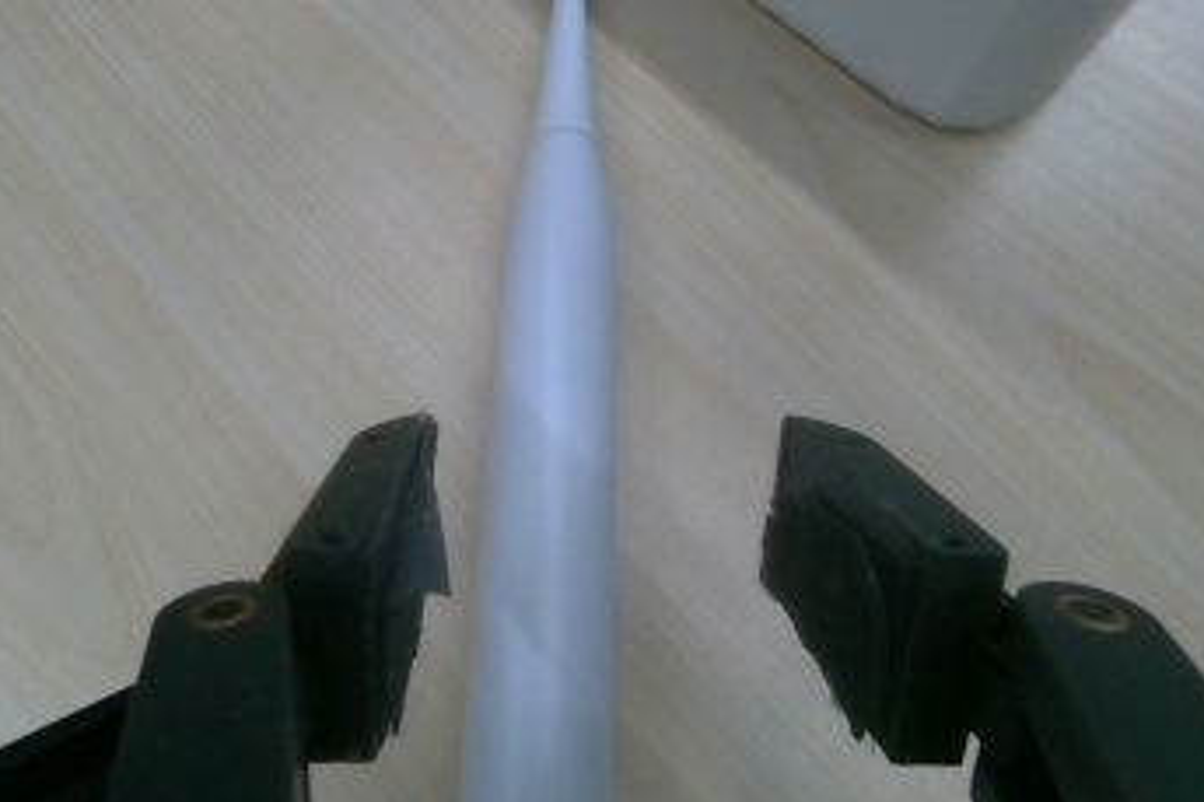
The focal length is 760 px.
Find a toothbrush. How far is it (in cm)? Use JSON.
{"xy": [537, 730], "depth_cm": 11.3}
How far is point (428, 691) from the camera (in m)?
0.147
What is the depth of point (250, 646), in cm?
6.1
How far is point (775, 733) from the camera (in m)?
0.144
